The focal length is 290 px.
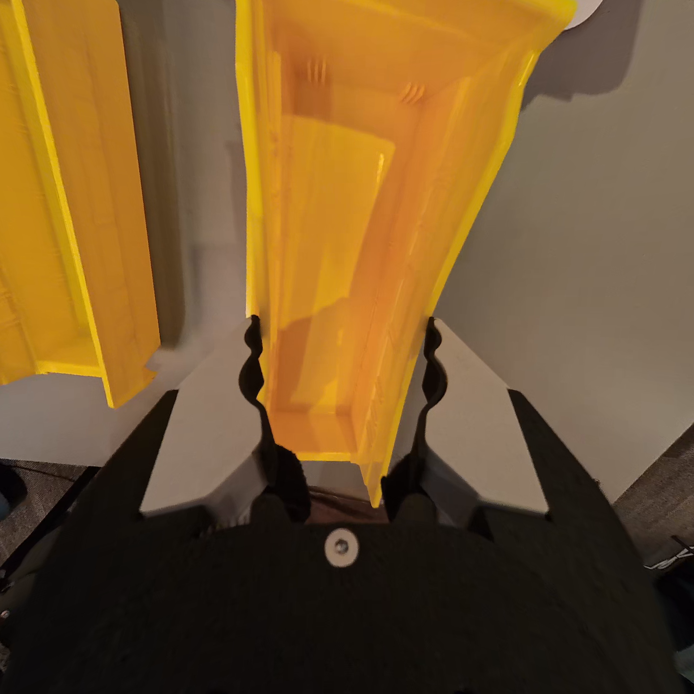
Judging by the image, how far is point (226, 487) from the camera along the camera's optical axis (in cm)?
6.3

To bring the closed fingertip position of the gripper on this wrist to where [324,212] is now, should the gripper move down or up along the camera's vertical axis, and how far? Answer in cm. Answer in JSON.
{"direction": "up", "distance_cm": 8.1}

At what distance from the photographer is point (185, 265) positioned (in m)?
0.282

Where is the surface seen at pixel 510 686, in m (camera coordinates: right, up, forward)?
(0.021, -0.043, 0.037)

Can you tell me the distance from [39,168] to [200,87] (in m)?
0.150

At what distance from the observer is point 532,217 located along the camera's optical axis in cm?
28.1

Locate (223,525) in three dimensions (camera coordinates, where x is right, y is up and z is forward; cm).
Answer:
(-2.8, -4.0, 6.5)

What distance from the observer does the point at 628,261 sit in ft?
1.010

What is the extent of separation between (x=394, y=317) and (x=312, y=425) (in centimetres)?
14.4

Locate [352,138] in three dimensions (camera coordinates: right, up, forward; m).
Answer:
(0.003, 0.133, 0.187)

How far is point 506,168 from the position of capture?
0.260 m

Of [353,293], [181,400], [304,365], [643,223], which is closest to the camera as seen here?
[181,400]

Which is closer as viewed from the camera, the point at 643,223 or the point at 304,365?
the point at 304,365

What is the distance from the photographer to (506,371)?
1.200ft

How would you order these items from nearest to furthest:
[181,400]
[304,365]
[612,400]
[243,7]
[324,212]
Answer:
[181,400], [243,7], [324,212], [304,365], [612,400]

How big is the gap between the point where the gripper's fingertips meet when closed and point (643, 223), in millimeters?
344

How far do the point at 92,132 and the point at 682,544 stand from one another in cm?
305.8

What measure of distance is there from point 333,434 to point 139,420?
10.48 inches

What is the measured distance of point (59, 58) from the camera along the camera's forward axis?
150 millimetres

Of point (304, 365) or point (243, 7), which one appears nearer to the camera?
point (243, 7)

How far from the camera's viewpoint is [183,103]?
0.738 feet

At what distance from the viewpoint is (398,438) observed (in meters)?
0.409

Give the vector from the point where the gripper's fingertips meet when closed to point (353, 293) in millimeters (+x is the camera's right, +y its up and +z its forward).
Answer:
(6, 28, 86)

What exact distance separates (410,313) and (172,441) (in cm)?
13.0

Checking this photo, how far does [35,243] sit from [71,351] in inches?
3.87

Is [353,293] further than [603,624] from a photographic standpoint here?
Yes

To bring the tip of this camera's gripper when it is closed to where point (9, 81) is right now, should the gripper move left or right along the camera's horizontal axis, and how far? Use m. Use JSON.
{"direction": "left", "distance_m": 0.241}
